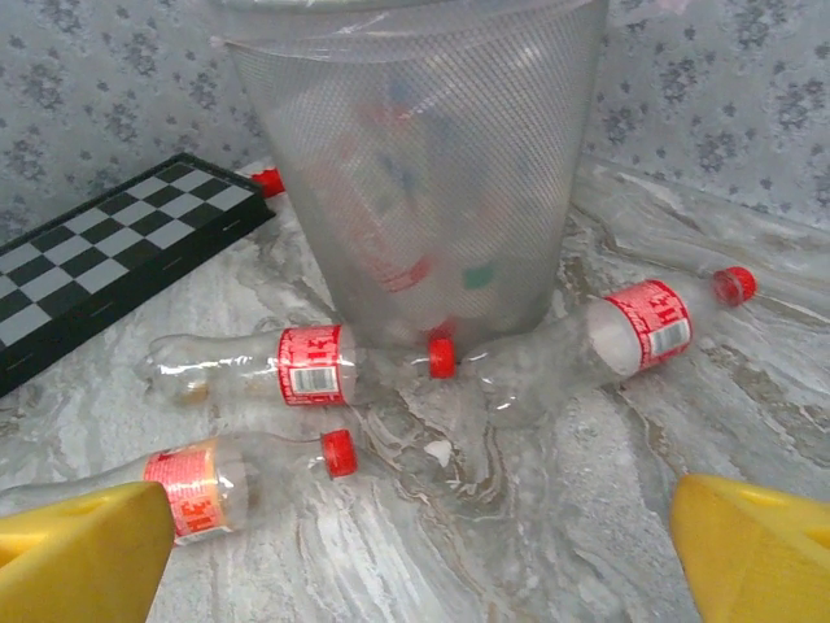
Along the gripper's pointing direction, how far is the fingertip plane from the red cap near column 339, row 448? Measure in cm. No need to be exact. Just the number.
19
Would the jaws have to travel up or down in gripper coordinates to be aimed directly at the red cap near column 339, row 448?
down
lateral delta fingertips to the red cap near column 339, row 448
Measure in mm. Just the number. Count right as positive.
-51
